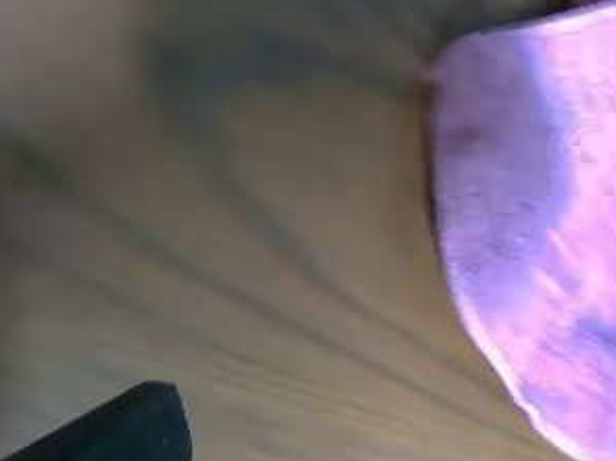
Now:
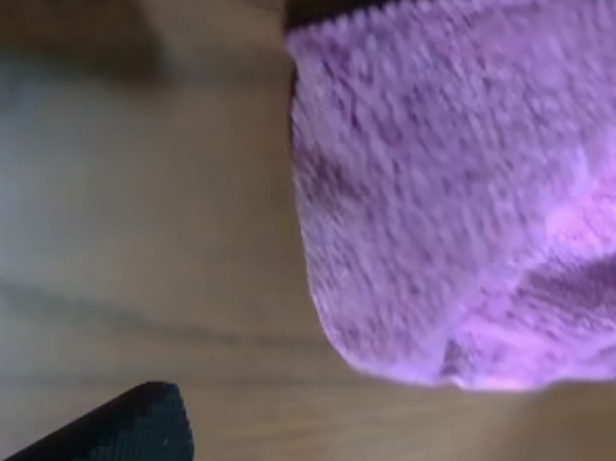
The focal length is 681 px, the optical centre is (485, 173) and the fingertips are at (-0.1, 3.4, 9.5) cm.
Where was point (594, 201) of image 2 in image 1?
out of view
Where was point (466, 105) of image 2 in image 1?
[548, 86]
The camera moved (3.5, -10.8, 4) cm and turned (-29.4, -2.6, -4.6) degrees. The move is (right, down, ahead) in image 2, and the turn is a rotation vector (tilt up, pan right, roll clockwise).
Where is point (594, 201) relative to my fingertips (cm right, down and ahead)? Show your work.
Same point in image 1: out of view, so can't triangulate
Depth ≈ 21.0 cm
Right of the camera = (x − centre x) × depth / focal length = (594 − 485) × 21.0 / 681 = 3.4 cm
Down from the camera = (y − centre y) × depth / focal length = (201 − 173) × 21.0 / 681 = 0.9 cm
From the fingertips = (right, down, depth) − fingertips = (3.4, 0.9, 21.0) − (-0.1, 3.4, 9.5) = (3.5, -2.5, 11.5) cm
Would closing now pinch that exact spot? no
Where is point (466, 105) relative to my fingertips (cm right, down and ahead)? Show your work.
Same point in image 1: (548, 86)
Lens distortion: small
Corrected for the turn = (548, 86) rotated by (29.4, 2.6, 4.6) degrees = (624, -327)
Disparity in y = -327 − 105 = -432 px
Pixels from centre = -327 − 173 = -500 px
Depth = (focal length × move down − pixels from centre × move ahead) / disparity = (681 × (-10.8) − (-500) × 4) / (-432) = (-7354.8 − (-2000)) / (-432) = -5354.8 / (-432) = 12.4 cm
Right of the camera = (x − centre x) × depth / focal length = (466 − 485) × 12.4 / 681 = -0.3 cm
Down from the camera = (y − centre y) × depth / focal length = (105 − 173) × 12.4 / 681 = -1.2 cm
From the fingertips = (right, down, depth) − fingertips = (-0.3, -1.2, 12.4) − (-0.1, 3.4, 9.5) = (-0.2, -4.6, 2.9) cm
Would closing now pinch that exact spot? no
